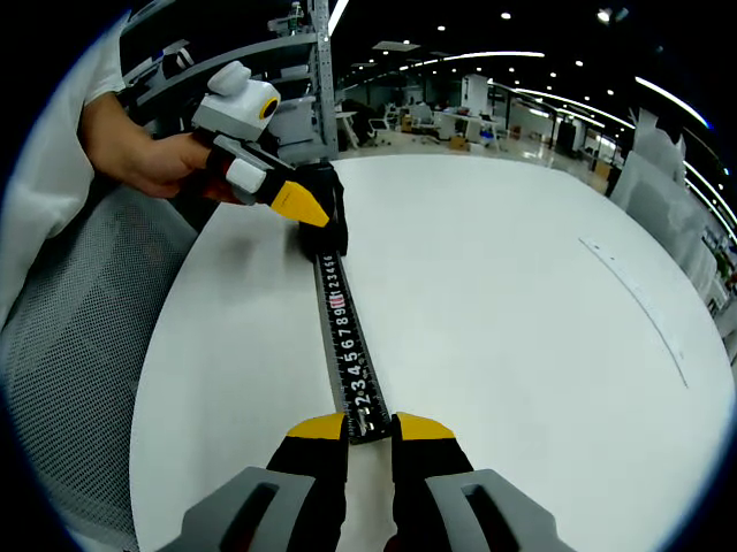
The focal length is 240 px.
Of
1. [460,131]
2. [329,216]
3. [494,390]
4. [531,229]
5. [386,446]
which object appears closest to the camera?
[386,446]

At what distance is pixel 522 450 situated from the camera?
102mm

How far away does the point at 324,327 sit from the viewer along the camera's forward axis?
0.578 feet

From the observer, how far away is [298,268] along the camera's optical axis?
0.24 m

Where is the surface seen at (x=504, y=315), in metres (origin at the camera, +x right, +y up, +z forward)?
(0.110, -0.020, 0.180)

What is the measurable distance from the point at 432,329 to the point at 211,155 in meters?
0.23

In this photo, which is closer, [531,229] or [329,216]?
[329,216]

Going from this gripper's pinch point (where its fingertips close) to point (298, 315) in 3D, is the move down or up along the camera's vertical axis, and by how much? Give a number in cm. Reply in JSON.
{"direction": "up", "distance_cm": 4.2}

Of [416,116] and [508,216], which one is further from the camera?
[416,116]

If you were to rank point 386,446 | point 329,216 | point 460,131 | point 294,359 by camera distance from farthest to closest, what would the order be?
1. point 460,131
2. point 329,216
3. point 294,359
4. point 386,446

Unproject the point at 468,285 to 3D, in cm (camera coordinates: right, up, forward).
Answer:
(8.7, 0.5, 20.8)

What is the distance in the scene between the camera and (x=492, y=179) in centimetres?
44.4

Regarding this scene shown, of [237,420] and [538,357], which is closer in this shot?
[237,420]

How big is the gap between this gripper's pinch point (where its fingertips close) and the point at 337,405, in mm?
27

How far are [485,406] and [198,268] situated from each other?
1.110 feet

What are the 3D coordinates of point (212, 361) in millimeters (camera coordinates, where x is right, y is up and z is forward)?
(-127, -56, 159)

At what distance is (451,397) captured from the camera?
136mm

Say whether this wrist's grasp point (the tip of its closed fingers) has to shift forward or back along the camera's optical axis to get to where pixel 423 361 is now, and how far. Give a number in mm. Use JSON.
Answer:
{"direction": "forward", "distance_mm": 32}

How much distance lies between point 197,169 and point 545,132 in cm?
629.3

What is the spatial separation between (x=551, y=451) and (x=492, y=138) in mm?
5058

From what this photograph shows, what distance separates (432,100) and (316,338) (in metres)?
6.20

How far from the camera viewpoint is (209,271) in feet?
0.82

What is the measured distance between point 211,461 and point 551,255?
15.08 inches

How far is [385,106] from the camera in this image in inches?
172.23

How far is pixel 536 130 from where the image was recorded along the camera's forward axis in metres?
3.63

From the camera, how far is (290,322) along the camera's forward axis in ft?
0.62

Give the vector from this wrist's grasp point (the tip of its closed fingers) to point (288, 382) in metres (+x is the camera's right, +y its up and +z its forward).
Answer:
(-0.060, 0.001, 0.024)
